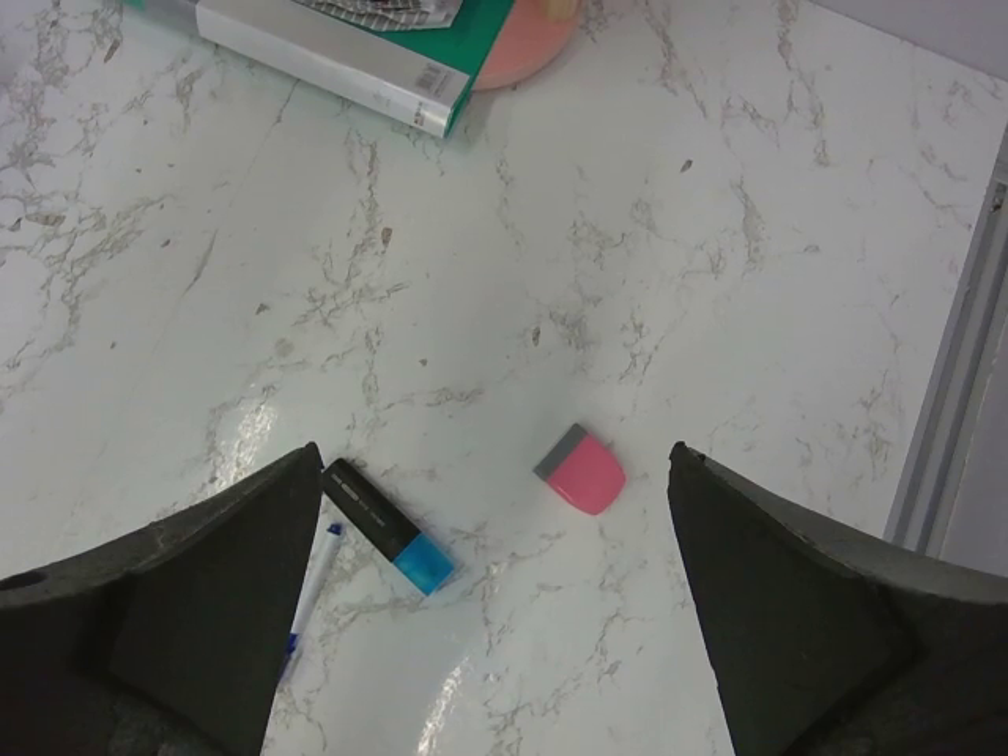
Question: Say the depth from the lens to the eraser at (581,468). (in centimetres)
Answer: Relative to the camera, the eraser at (581,468) sits at a depth of 40 centimetres.

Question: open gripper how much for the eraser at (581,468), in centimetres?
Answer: The breadth of the eraser at (581,468) is about 5 centimetres.

